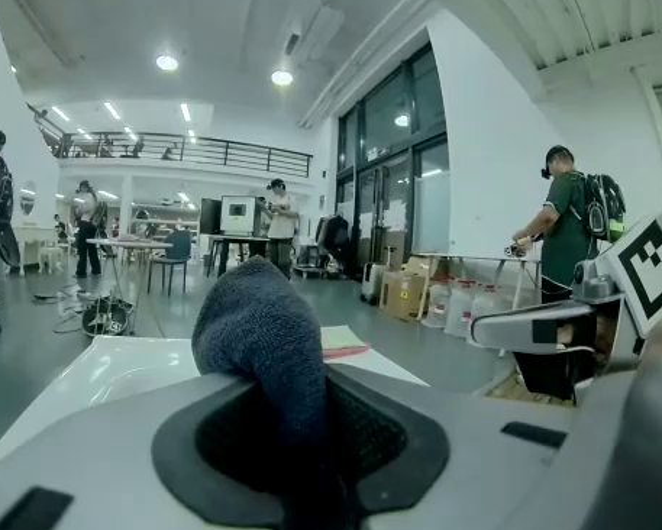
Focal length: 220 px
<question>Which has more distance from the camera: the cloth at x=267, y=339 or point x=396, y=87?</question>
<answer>Point x=396, y=87 is further away.</answer>
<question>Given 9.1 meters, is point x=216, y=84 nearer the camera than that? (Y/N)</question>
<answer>Y</answer>
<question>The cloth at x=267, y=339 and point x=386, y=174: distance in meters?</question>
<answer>Straight line: 4.89 meters.</answer>
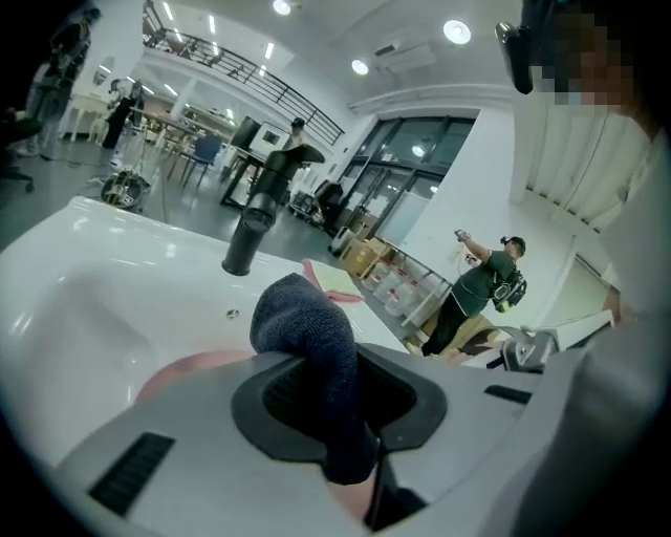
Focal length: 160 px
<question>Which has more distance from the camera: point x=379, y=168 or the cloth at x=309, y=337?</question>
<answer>Point x=379, y=168 is further away.</answer>
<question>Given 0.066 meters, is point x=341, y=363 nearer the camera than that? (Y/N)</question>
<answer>N</answer>
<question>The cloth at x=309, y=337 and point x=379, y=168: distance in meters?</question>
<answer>Straight line: 5.17 meters.</answer>
